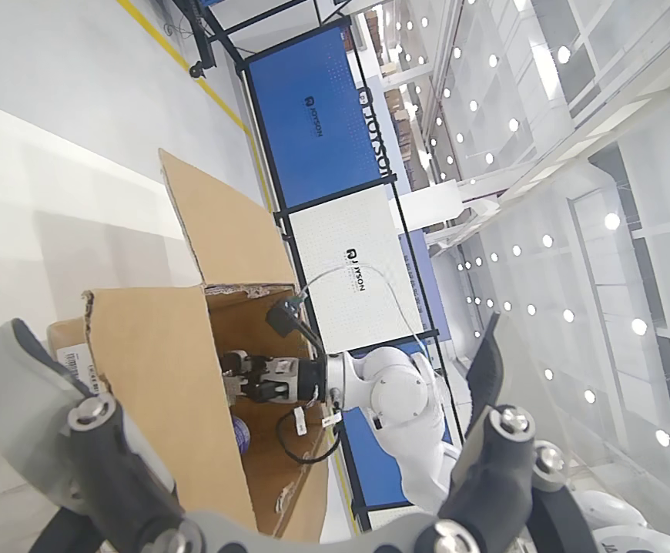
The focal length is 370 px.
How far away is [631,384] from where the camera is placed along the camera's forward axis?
4774 millimetres

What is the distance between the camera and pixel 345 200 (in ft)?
10.973

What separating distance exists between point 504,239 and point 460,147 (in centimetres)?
177.3

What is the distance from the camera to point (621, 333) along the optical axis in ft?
15.736

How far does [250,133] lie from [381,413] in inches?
134.96

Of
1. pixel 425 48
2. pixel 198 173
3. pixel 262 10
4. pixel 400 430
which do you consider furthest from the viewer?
pixel 425 48

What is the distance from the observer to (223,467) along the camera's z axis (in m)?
0.242

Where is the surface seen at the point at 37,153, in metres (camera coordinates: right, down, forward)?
(-0.303, -0.127, 0.355)

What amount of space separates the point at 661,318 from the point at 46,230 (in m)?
5.752

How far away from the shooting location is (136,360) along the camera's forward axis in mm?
190

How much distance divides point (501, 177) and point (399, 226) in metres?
2.905

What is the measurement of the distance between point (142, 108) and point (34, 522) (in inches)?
76.79

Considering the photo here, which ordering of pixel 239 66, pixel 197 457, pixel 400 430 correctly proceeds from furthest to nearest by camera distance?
pixel 239 66 → pixel 400 430 → pixel 197 457

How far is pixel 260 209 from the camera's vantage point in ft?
1.704

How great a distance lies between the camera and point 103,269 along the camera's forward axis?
0.397m

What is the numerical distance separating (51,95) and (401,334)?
282.8cm

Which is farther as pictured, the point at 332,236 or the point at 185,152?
the point at 332,236

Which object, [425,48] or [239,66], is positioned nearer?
[239,66]

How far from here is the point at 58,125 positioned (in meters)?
1.188

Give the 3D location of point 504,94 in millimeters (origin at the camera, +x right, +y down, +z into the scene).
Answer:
(2447, -2624, 5532)

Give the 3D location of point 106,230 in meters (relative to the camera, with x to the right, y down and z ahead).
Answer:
(-0.271, -0.055, 0.422)

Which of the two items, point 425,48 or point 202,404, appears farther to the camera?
point 425,48

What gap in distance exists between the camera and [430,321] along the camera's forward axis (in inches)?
131.04
